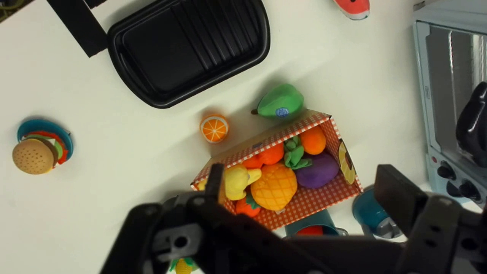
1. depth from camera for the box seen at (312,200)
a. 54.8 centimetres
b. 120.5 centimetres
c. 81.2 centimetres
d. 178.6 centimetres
a.
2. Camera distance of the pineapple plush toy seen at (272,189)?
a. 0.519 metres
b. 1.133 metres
a.
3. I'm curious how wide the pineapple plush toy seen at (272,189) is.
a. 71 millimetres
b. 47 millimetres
a.
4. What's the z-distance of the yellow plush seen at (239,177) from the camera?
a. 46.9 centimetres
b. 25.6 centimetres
a.
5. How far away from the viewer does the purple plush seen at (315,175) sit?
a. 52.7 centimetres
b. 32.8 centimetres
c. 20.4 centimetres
a.
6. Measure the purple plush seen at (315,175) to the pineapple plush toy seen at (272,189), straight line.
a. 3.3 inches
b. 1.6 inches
a.
